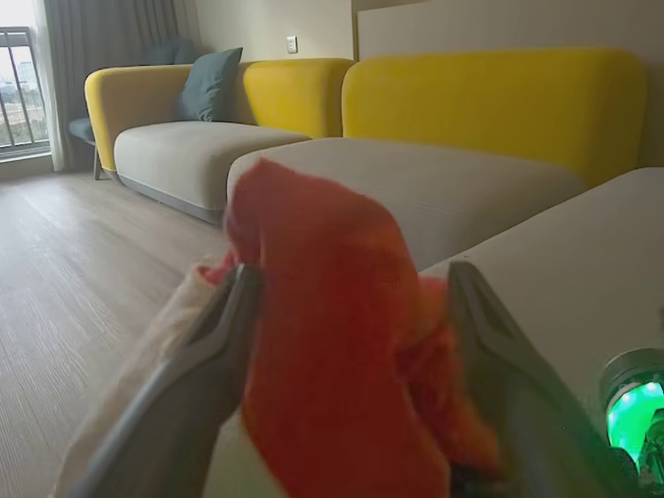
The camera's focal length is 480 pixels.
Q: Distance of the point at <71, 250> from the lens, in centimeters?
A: ~193.8cm
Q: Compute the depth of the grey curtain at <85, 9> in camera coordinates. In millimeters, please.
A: ~3191mm
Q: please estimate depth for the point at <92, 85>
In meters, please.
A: ~2.677m
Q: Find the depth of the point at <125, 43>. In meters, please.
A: ~3.391m
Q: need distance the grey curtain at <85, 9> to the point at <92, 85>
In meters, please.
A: ~0.924m
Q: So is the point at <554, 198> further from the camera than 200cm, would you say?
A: No
